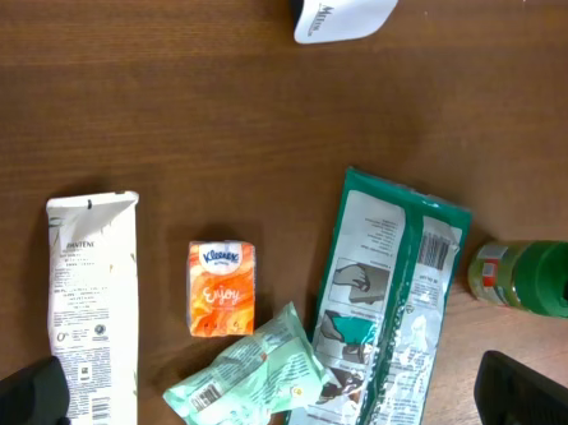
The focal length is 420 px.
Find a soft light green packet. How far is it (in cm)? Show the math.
Pixel: (263, 378)
Edge pixels: (227, 350), (272, 412)
Apparent size = sqrt((272 - 227)^2 + (412 - 350)^2) = 77 px
Actual size ≈ 6.1 cm
Distance = focal length * actual size / apparent size = 420 * 6.1 / 77 = 33.3 cm
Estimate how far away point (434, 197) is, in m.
0.40
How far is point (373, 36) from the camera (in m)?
0.41
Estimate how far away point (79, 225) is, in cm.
31.0
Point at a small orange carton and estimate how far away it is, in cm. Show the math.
Pixel: (220, 260)
Edge pixels: (221, 243), (221, 335)
Apparent size = 335 - 243 = 92 px
Actual size ≈ 7.3 cm
Distance = focal length * actual size / apparent size = 420 * 7.3 / 92 = 33.3 cm
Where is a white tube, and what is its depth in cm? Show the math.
Pixel: (92, 234)
Edge pixels: (48, 325), (136, 323)
Apparent size = sqrt((136 - 48)^2 + (325 - 323)^2) = 88 px
Actual size ≈ 6.0 cm
Distance = focal length * actual size / apparent size = 420 * 6.0 / 88 = 28.6 cm
